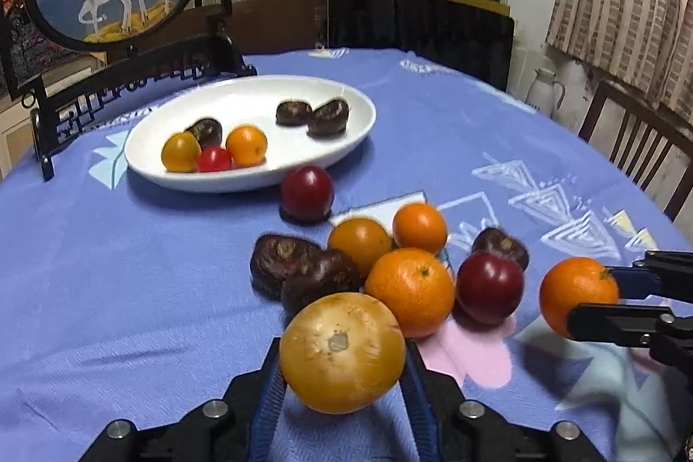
**Scanning the photo from top to bottom, do you reach the yellow-brown round fruit seen at (341, 352) after the single red plum?**
yes

**Were the two exactly the same model, which would appear bigger in this gripper's view, the yellow-brown round fruit seen at (341, 352) or the single red plum?**
the yellow-brown round fruit

**For the yellow-brown round fruit seen at (341, 352) and the single red plum to be equally far from the camera by moving only the yellow-brown round fruit seen at (341, 352), should the yellow-brown round fruit seen at (341, 352) go toward the camera or away from the camera?**
away from the camera

